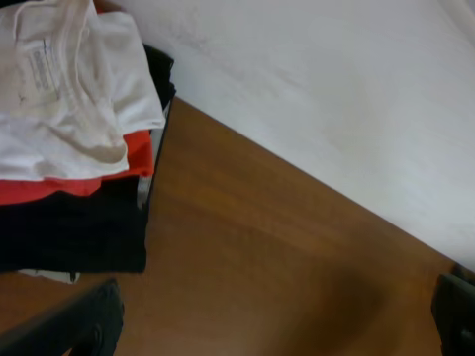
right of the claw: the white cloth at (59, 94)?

Nope

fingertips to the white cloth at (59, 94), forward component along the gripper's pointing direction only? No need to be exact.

22 centimetres

